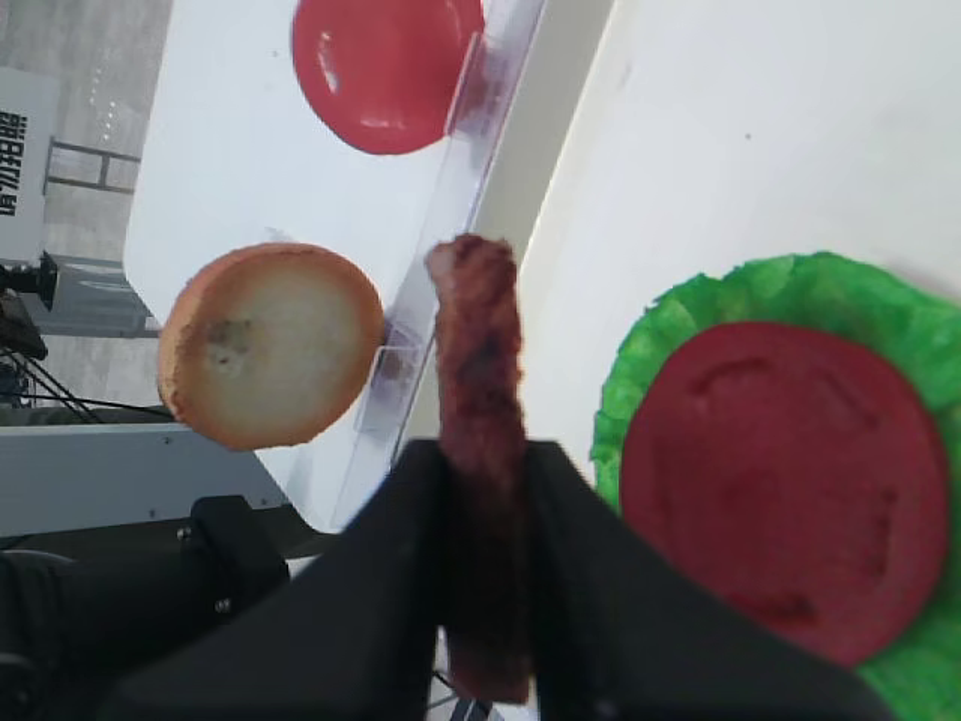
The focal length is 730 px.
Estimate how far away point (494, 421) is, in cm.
10.8
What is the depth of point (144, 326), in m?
1.212
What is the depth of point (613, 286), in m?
0.254
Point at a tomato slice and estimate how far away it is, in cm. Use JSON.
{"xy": [379, 63], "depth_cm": 27.1}
